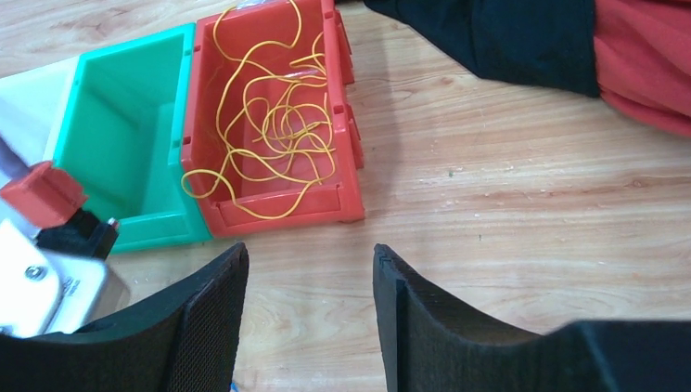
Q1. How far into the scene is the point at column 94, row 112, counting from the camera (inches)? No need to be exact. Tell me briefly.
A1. 14 in from the camera.

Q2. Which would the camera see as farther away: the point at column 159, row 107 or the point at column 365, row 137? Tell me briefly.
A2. The point at column 159, row 107, it's more distant.

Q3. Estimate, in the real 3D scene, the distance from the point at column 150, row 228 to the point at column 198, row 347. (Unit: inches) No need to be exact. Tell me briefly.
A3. That's roughly 10 in.

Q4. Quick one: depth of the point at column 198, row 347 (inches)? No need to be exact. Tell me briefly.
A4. It's roughly 3 in from the lens.

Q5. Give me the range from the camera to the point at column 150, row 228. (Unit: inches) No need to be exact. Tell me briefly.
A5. The depth is 12 in.

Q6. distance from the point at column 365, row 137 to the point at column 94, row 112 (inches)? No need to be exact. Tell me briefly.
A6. About 10 in.

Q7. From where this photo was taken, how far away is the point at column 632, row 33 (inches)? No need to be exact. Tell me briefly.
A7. Roughly 10 in from the viewpoint.

